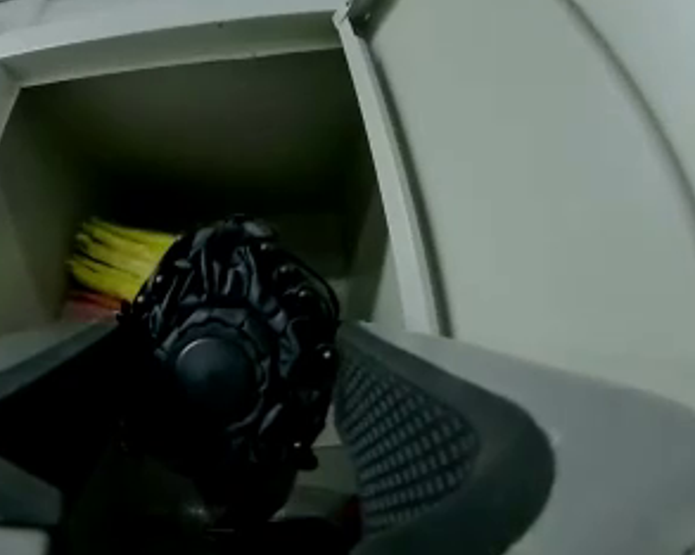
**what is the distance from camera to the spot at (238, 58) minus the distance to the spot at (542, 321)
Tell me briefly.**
69 mm farther.

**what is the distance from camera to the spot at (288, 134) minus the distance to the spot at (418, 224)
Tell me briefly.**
114 mm farther.

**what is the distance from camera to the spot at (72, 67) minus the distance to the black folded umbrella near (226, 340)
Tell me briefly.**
55 mm farther.

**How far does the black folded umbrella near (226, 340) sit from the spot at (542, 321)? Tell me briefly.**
The distance is about 91 mm.

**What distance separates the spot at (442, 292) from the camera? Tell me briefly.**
That's 151 mm.

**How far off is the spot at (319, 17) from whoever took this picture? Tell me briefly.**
About 172 mm.

